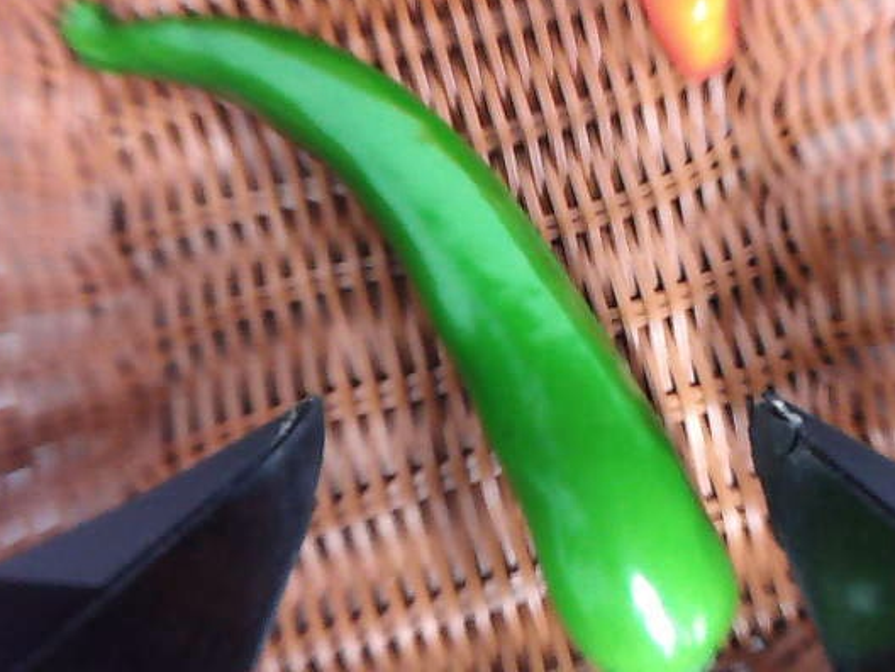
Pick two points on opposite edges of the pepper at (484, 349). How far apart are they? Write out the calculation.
Physical size ≈ 14.5 cm
Opposite edges: (204, 17), (726, 635)
Size in the image = √((726 - 204)² + (635 - 17)²) = 809 px
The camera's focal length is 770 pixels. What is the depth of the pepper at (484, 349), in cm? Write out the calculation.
Depth = focal length · physical size / size in the image = 770 · 14.5 / 809 = 13.8 cm
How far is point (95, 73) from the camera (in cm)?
15.7
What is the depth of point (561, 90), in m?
0.16
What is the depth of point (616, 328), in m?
0.16
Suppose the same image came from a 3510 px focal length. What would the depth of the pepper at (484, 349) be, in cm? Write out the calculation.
Depth = focal length · physical size / size in the image = 3510 · 14.5 / 809 = 62.9 cm
